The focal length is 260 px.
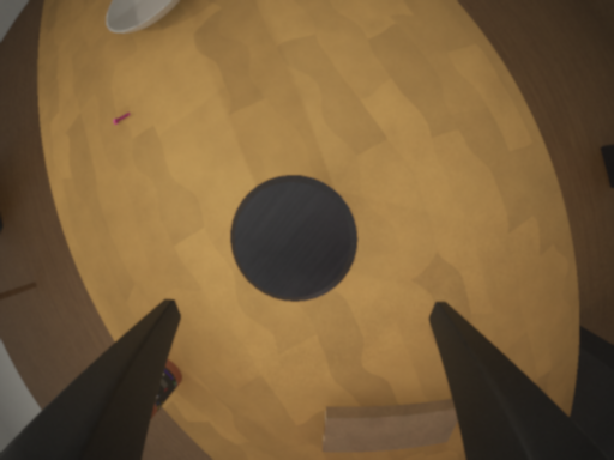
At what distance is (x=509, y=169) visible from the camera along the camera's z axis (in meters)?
0.225

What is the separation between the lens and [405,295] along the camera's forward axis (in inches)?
9.82

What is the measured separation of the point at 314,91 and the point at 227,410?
400mm

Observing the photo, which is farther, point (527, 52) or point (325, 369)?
point (527, 52)

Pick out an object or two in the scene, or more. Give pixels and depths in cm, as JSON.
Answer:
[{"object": "can", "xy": [294, 237], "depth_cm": 12.8}, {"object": "box", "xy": [387, 427], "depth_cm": 24.7}]

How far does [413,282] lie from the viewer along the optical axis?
24.8cm

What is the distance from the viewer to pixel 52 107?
26.0cm

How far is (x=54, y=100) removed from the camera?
10.16 inches

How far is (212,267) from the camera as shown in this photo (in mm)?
262

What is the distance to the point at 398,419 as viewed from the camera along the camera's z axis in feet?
0.803

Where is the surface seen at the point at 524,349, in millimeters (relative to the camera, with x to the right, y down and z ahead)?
(297, 163, 245)

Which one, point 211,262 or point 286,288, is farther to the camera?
point 211,262

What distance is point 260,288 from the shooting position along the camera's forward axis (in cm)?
13.3

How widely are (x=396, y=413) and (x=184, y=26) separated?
54.1 centimetres

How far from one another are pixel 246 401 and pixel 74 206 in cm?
35.9

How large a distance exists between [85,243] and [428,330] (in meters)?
0.452

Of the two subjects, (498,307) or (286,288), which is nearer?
(286,288)

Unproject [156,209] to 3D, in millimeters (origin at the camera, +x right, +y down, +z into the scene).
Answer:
(-168, -23, 260)
